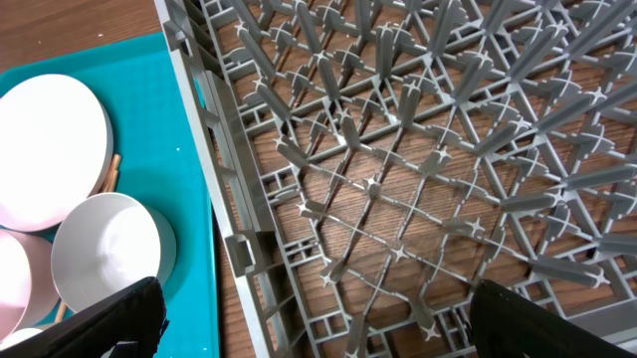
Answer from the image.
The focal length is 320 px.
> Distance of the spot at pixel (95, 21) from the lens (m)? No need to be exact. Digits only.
0.42
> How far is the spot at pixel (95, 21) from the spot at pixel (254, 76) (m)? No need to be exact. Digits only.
0.25
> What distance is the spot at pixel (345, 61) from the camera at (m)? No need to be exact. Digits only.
0.31
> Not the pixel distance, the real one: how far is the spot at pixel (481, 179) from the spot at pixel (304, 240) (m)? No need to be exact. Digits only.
0.17
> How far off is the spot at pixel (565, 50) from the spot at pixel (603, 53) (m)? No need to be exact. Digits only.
0.03
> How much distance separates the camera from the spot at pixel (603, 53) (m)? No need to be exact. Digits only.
0.29
